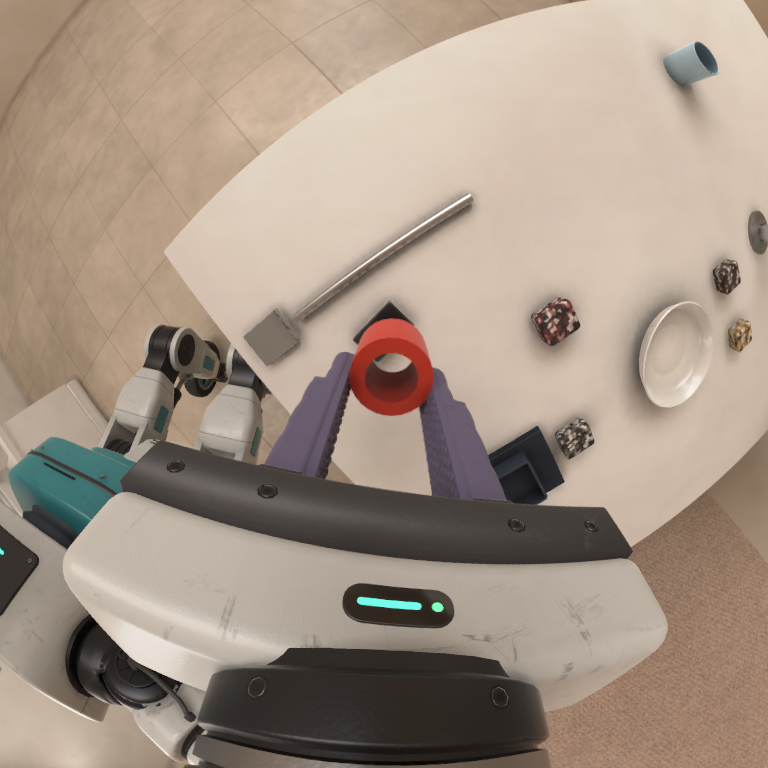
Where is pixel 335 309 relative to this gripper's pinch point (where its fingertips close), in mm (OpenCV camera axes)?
(-44, -61, 77)

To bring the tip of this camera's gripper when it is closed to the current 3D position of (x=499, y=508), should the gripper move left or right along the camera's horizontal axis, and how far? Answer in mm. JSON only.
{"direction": "right", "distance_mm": 27}

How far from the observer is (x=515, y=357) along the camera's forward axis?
0.298m

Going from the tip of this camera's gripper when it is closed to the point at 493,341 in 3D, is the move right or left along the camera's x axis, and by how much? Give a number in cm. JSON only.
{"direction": "right", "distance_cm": 9.7}

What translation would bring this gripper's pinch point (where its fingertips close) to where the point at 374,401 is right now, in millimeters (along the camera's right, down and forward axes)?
(-7, 13, -28)

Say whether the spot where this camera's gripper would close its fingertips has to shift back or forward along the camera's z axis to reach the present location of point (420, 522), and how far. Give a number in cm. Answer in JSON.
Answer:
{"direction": "back", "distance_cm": 13.9}

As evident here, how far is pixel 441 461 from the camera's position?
125 millimetres

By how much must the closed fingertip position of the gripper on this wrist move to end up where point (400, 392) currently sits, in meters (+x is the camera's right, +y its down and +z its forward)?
(0.007, 0.008, -0.018)

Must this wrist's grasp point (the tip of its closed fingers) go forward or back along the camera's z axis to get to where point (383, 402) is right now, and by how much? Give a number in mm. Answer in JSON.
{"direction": "back", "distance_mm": 28}

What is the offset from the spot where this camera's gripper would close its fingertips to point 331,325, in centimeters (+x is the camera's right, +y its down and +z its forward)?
(-4.8, -4.8, 8.3)

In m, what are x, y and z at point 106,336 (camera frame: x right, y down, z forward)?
(-1.276, -0.218, 1.177)

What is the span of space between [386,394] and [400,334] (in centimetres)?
3.6

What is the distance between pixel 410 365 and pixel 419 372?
1.67 inches

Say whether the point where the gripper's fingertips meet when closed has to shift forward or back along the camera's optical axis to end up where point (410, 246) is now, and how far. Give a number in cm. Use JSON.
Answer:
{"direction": "forward", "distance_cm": 5.5}

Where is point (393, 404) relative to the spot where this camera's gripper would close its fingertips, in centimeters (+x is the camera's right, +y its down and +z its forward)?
(0.3, 1.5, -2.7)

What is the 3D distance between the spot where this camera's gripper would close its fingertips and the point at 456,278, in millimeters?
122

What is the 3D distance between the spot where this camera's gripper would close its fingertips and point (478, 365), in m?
0.127

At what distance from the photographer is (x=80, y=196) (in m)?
0.912

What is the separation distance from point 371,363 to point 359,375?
38 mm

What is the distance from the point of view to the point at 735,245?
227mm
